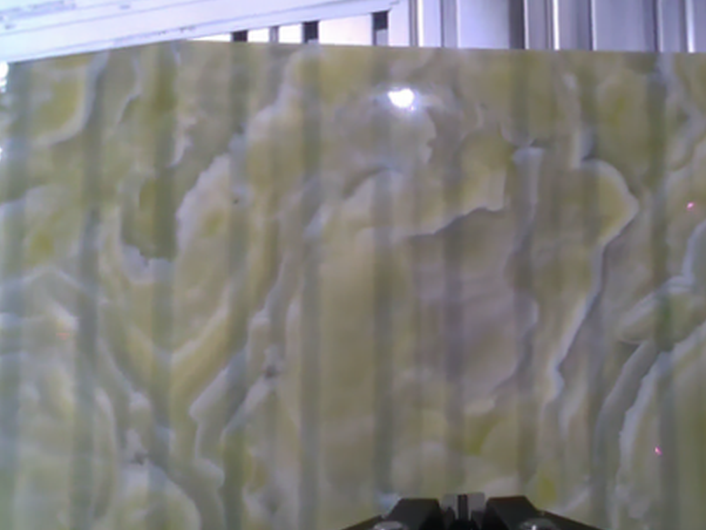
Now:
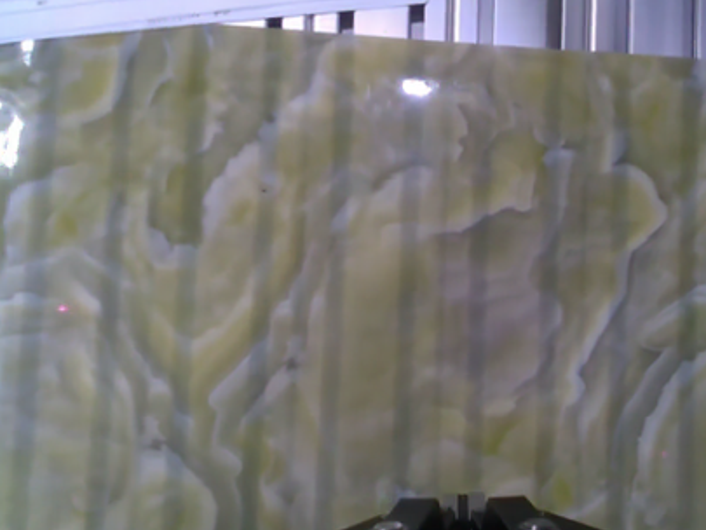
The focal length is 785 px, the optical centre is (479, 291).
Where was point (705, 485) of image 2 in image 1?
[688, 475]
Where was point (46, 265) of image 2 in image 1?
[23, 285]
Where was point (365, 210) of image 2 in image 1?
[338, 216]
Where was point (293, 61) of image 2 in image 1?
[260, 73]
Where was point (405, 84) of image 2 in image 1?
[372, 90]
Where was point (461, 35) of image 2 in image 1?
[425, 40]
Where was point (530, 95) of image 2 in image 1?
[497, 95]
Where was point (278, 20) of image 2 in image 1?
[243, 33]
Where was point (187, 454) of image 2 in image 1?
[169, 466]
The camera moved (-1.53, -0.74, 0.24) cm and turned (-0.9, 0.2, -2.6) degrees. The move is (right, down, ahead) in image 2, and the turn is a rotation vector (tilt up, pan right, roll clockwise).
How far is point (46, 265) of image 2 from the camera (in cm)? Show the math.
Same point in image 1: (23, 285)
Lens distortion: small
Corrected for the turn = (23, 285) rotated by (0.9, -0.2, 2.6) degrees = (20, 252)
Disparity in x = 20 − 46 = -26 px
Pixels from centre = 20 − 479 = -459 px
Depth = (focal length × move right − pixels from centre × move ahead) ÷ disparity = (785 × (-1.53) − (-459) × 0.24) ÷ (-26) = (-1201.05 − (-110.16)) ÷ (-26) = -1090.89 ÷ (-26) = 42.0 cm
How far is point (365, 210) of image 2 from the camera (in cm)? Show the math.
Same point in image 1: (338, 216)
Lens distortion: small
Corrected for the turn = (338, 216) rotated by (0.9, -0.2, 2.6) degrees = (339, 197)
Disparity in x = 339 − 365 = -26 px
Pixels from centre = 339 − 479 = -140 px
Depth = (focal length × move right − pixels from centre × move ahead) ÷ disparity = (785 × (-1.53) − (-140) × 0.24) ÷ (-26) = (-1201.05 − (-33.6)) ÷ (-26) = -1167.45 ÷ (-26) = 44.9 cm
